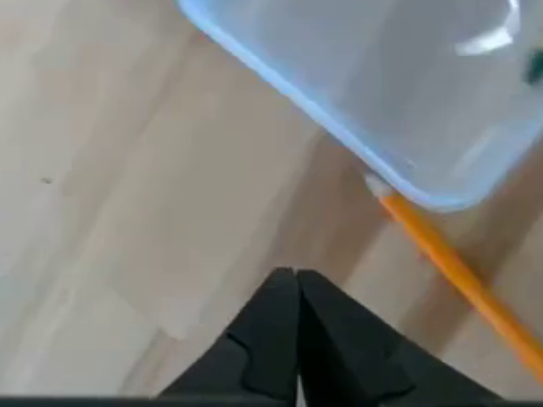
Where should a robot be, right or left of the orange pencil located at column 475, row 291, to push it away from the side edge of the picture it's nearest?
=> right
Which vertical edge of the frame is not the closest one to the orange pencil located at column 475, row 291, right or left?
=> left
